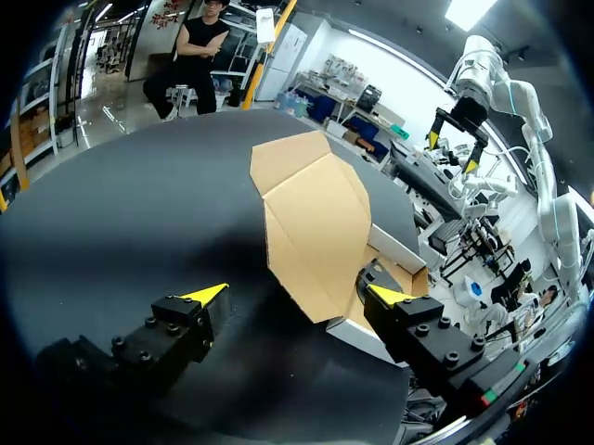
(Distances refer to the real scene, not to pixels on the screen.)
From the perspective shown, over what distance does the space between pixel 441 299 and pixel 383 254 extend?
2045 mm

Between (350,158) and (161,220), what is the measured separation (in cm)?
61.5

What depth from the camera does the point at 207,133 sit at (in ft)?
1.28

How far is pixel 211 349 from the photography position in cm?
13.6

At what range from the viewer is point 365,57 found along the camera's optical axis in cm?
332.5

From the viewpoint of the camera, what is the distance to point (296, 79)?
3.85 metres

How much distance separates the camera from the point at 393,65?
123.32 inches

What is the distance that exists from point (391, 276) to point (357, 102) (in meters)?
4.48

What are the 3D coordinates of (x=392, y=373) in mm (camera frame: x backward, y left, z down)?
(-173, -122, 203)

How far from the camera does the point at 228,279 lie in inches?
7.68

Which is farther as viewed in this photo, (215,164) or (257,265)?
(215,164)

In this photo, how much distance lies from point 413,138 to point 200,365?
5021 mm

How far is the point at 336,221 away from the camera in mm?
220

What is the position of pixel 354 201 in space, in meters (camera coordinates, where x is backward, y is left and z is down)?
(-0.279, -0.081, -0.024)

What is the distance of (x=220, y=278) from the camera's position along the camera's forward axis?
0.629 ft

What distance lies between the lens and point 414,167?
1.27m

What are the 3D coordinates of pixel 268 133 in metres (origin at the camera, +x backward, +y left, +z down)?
(-0.520, 0.086, -0.243)

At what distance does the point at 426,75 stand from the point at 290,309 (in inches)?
206.20

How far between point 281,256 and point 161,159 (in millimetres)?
296

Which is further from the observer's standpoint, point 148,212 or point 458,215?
point 458,215

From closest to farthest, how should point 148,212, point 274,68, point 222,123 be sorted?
point 148,212
point 222,123
point 274,68

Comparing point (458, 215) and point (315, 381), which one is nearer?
point (315, 381)

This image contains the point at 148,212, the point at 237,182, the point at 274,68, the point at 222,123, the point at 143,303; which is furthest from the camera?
the point at 274,68
